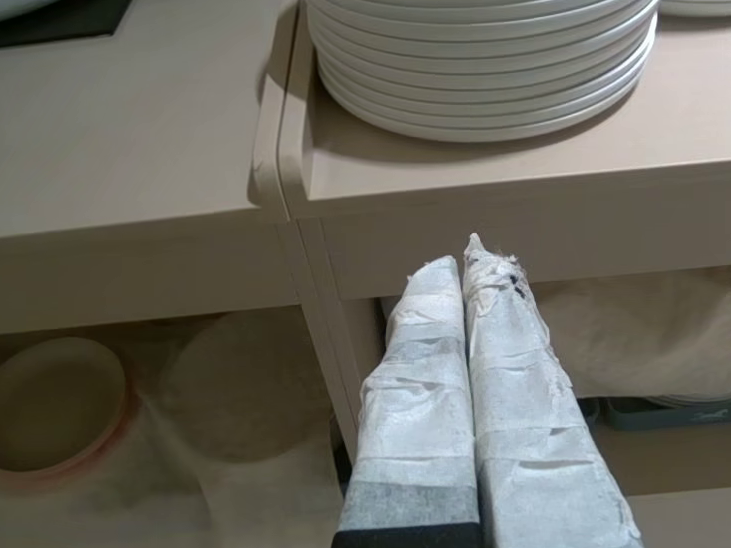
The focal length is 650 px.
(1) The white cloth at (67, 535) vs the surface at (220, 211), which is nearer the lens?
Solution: The surface at (220, 211).
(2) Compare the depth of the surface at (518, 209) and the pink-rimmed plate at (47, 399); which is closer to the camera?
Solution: The surface at (518, 209).
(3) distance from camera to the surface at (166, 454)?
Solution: 30.5 inches.
